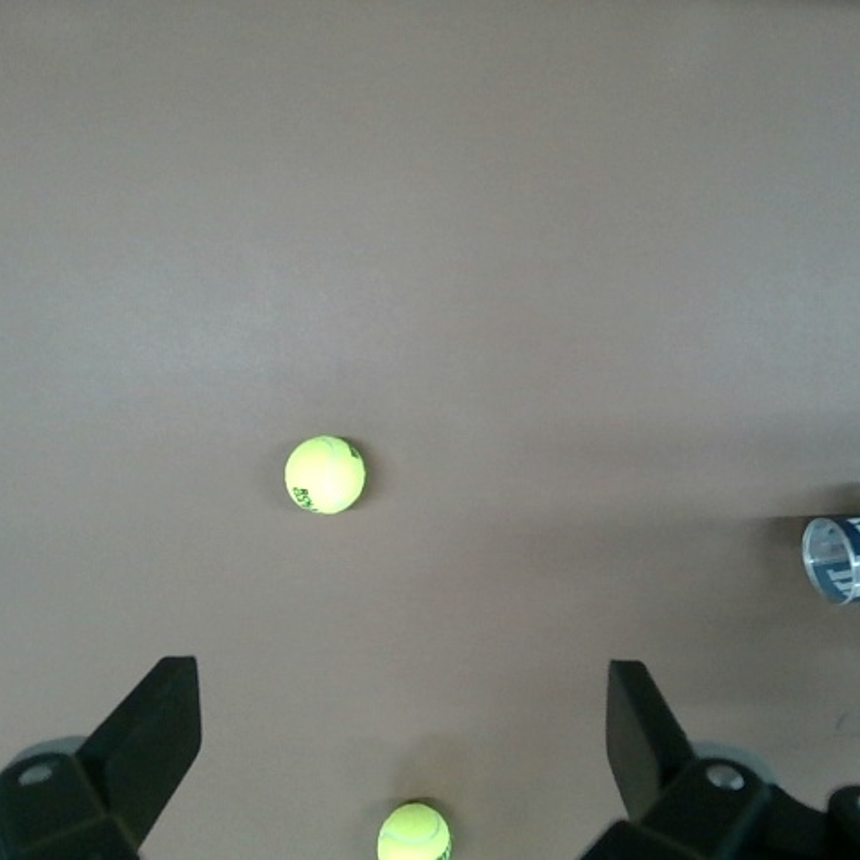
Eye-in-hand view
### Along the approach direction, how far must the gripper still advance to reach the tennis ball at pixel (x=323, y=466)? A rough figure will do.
Looks like 421 mm.

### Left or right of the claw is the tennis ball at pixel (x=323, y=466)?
Looks like left.

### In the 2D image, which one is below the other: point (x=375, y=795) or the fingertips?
Point (x=375, y=795) appears below the fingertips in the 2D image.

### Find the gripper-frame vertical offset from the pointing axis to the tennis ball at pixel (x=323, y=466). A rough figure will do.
Moving 1 mm up aligns it.

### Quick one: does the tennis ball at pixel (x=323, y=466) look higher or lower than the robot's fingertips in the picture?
The tennis ball at pixel (x=323, y=466) is higher in the picture.

